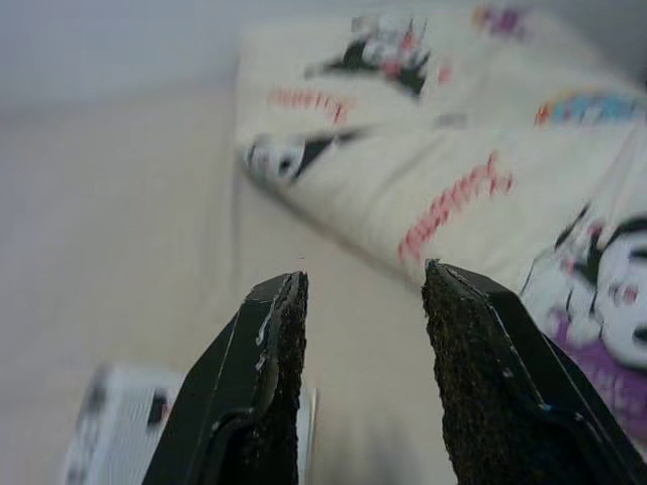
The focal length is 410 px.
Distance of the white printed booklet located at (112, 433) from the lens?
371 mm
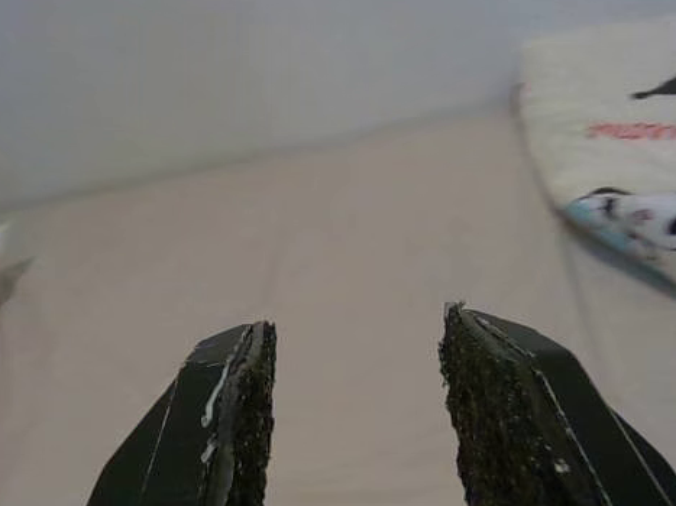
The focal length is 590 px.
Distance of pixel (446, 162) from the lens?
822 mm
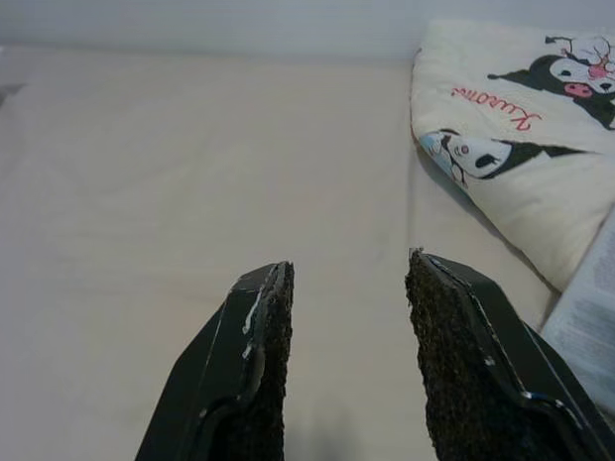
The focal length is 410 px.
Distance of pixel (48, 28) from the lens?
899 mm
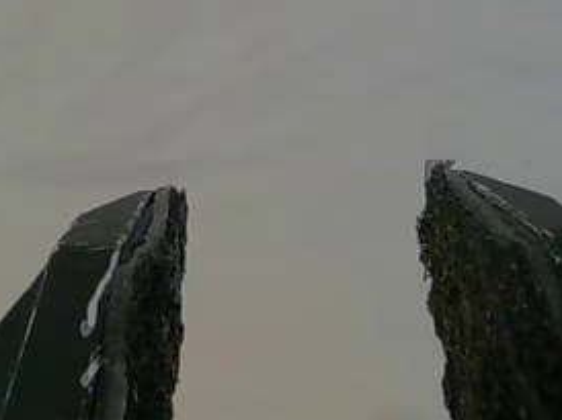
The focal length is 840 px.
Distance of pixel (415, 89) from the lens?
335 mm
